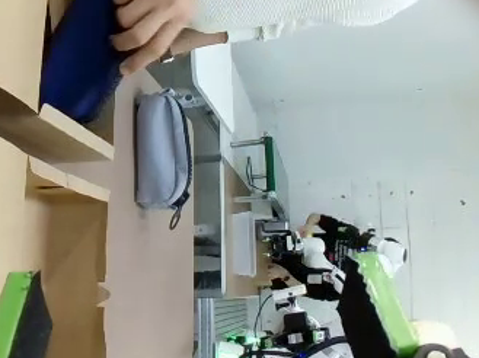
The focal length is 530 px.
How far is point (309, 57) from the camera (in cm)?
359.6
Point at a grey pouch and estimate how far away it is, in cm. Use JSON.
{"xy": [165, 147], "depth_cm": 95.2}
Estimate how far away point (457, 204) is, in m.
3.497
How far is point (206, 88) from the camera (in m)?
1.640
